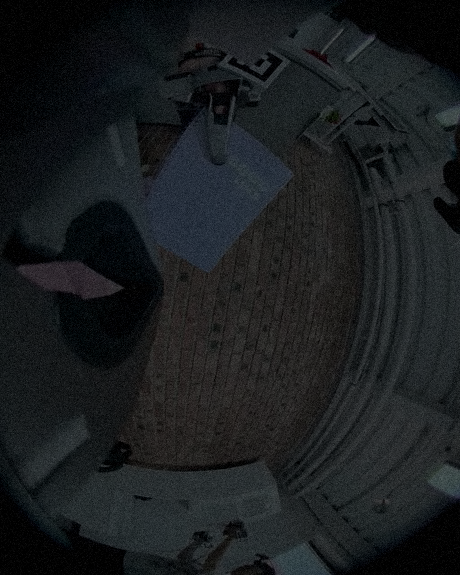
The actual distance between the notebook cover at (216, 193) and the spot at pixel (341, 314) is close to one hundred eleven centimetres.
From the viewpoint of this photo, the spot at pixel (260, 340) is sixty-five centimetres away.
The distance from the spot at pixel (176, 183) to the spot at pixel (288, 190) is seventy-seven centimetres.
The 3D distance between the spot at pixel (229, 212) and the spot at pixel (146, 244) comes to eighteen centimetres.
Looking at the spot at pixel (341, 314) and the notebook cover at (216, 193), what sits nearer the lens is the notebook cover at (216, 193).
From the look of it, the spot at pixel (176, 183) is eighteen centimetres from the camera.
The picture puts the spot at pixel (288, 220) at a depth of sixty-seven centimetres.
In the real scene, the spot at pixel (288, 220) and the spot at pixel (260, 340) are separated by sixty-six centimetres, point to point.
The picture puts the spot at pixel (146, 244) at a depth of seven centimetres.
